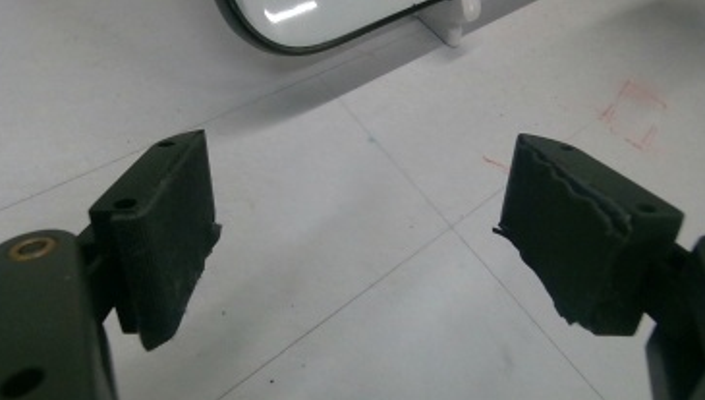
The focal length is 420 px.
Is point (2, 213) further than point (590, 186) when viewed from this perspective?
Yes

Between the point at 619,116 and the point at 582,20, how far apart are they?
77mm

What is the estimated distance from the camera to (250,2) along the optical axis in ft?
0.481

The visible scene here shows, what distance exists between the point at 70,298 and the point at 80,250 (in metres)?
0.014

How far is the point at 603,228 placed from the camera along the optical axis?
78 mm

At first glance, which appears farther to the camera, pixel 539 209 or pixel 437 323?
pixel 437 323

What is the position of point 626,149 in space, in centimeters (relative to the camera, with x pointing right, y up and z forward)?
(13.6, 2.5, 21.3)

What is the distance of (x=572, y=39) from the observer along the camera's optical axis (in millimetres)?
250

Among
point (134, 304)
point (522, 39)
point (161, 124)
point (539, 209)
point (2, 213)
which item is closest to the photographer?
point (134, 304)

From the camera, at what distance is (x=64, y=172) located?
149 mm

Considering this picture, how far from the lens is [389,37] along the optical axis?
22.0cm

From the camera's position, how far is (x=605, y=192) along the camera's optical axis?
0.080 meters

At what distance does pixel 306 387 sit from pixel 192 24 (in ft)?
0.558

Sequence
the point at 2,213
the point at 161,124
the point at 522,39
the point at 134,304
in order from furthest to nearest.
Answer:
the point at 522,39, the point at 161,124, the point at 2,213, the point at 134,304

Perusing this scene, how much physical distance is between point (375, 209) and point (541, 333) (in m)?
0.076

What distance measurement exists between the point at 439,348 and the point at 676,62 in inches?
9.48

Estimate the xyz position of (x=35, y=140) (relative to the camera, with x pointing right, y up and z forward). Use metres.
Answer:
(-0.121, 0.023, 0.153)

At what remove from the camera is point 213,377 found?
0.416 ft

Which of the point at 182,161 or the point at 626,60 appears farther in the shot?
the point at 626,60

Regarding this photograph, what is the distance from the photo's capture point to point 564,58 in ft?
0.786

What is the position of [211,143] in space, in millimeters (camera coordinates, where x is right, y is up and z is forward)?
(-57, 23, 167)

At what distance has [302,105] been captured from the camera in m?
0.187

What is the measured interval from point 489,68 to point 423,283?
0.420 ft
